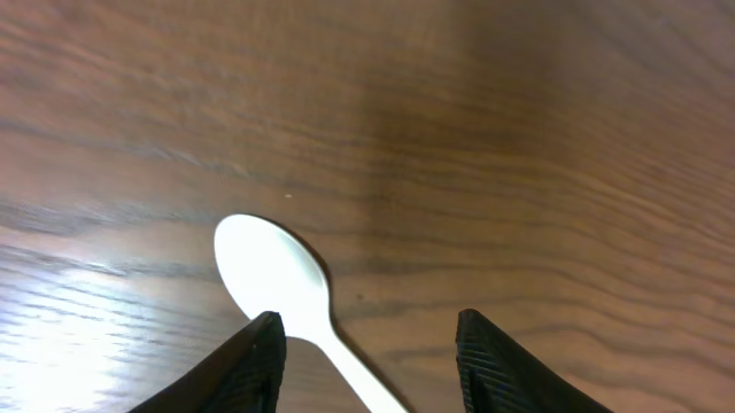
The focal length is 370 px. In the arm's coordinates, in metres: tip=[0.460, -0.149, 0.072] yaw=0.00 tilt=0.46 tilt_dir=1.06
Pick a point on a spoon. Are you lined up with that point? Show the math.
Spoon: at (271, 273)
Spot straight below the gripper: (324, 275)
Offset right in the picture ≈ -0.023 m
Offset up in the picture ≈ 0.001 m
Picture right, in the arm's axes = (cos(yaw), sin(yaw)) = (cos(0.00), sin(0.00)) = (1.000, 0.000)
Picture up, in the arm's axes = (-sin(yaw), cos(yaw)) = (0.000, 1.000)
Move = offset right · picture right + offset up · picture up = -0.023 · (1.000, 0.000) + 0.001 · (0.000, 1.000) = (-0.023, 0.001) m
New position = tip + move = (0.460, -0.149) + (-0.023, 0.001) = (0.437, -0.148) m
Distance to move = √((-0.023)² + 0.001²) = 0.023 m
Lined up (within 0.02 m)? 0.023 ≥ 0.02, so no
